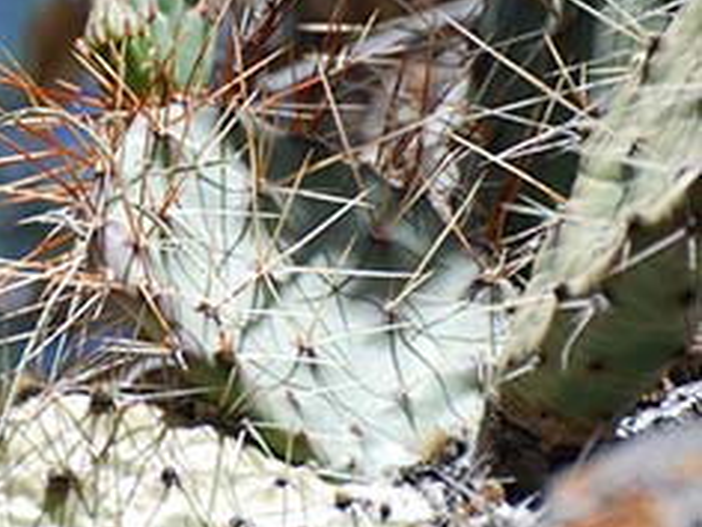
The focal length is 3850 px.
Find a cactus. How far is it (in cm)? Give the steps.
Position in the image: (298, 290)
Edge pixels: (117, 147), (477, 424)
Size in pixels = √((477 − 117)² + (424 − 147)²) = 454 px
Physical size ≈ 7.8 cm
Depth = focal length × physical size ÷ size in pixels = 3850 × 7.8 ÷ 454 = 66.1 cm
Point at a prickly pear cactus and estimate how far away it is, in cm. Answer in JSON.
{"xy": [572, 19], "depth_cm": 67.6}
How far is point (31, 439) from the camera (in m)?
0.654
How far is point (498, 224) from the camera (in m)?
0.673
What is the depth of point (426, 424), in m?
0.647
